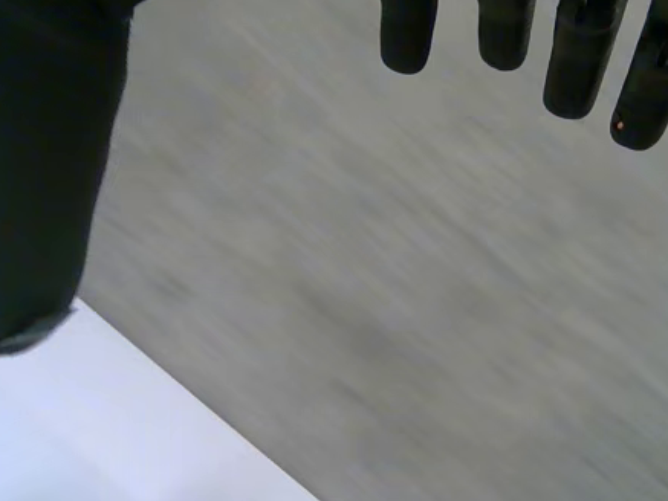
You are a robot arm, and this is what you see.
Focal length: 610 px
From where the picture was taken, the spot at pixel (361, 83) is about 22.3 inches away.
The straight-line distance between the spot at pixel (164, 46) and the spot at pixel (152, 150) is 3.9 inches.
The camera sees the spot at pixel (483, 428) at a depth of 22.5 inches.
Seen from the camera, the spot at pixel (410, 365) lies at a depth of 22.8 inches.
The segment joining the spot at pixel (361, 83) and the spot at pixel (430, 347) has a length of 10.2 inches.
